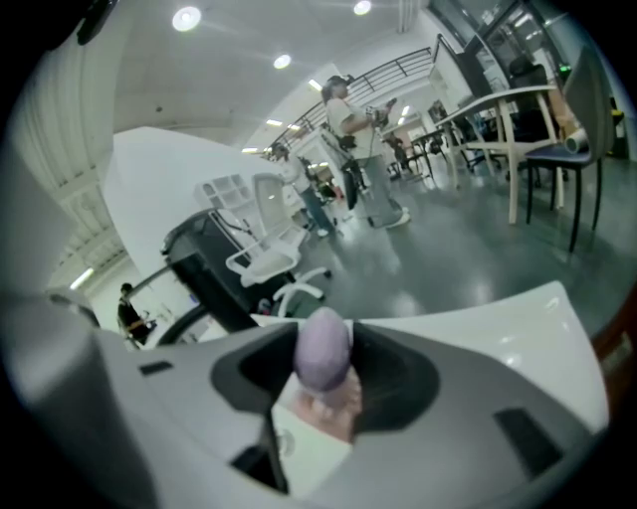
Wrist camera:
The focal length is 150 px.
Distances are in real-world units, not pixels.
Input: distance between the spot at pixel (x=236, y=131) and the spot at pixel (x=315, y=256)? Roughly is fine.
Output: ~696 cm
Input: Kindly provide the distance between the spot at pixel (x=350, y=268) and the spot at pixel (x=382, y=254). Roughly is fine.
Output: ~28 cm
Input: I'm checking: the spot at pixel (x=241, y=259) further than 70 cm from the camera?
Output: yes
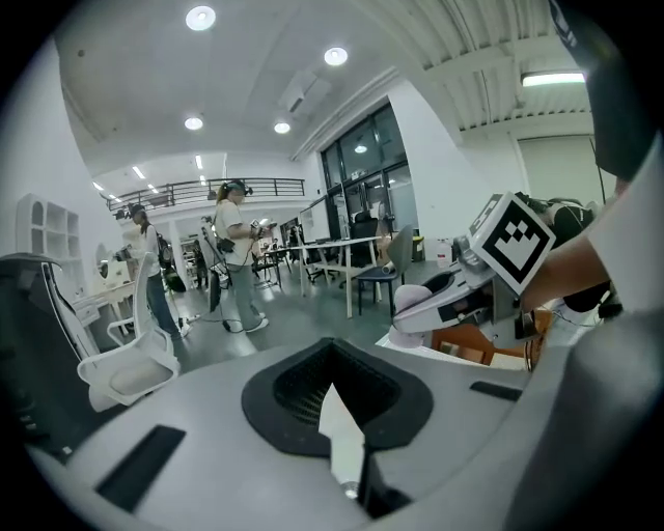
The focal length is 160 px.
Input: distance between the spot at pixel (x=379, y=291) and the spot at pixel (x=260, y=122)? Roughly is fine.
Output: ~626 cm
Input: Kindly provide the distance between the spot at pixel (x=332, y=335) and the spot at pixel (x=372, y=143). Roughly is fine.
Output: ~501 cm
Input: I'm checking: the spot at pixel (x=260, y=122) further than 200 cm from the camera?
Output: yes
